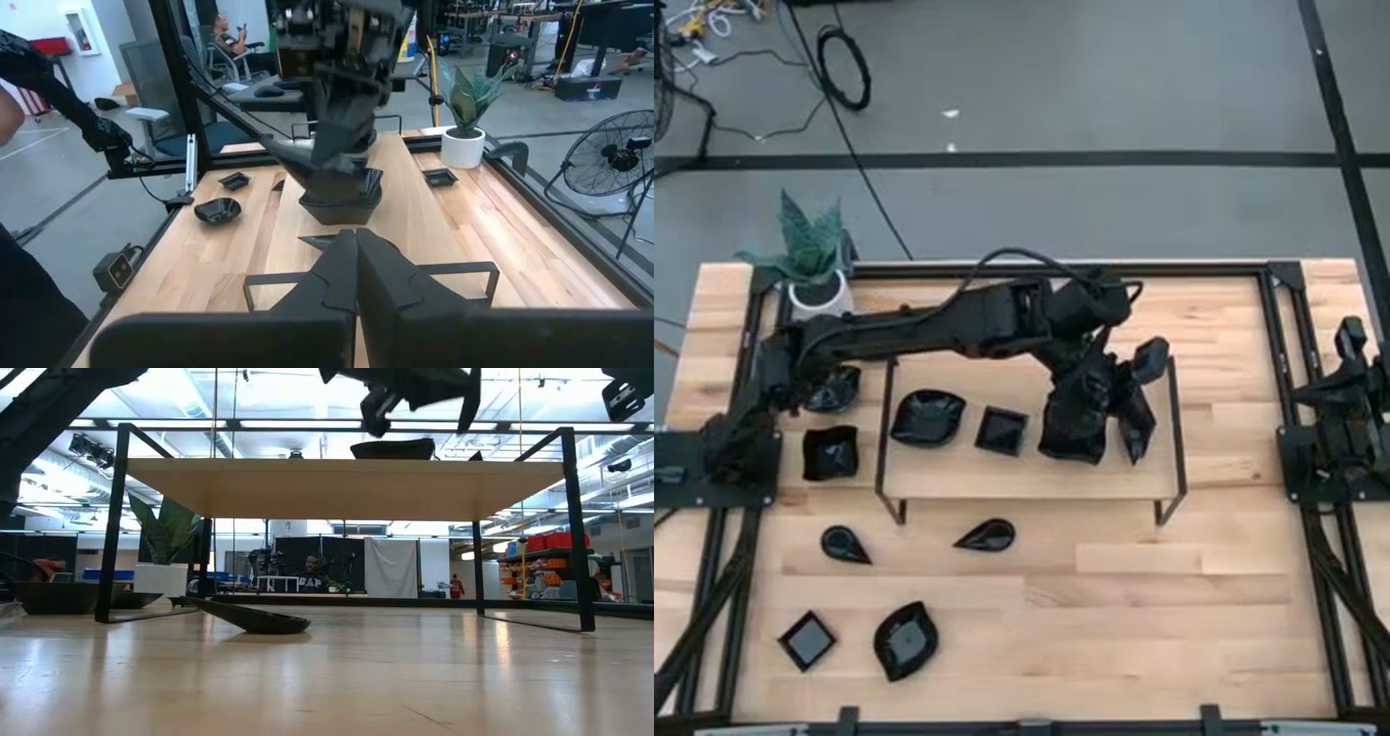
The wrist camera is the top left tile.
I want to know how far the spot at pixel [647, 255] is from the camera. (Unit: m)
1.62 metres
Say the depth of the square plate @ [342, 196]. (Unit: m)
0.30 metres
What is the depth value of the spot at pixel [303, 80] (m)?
0.33 metres
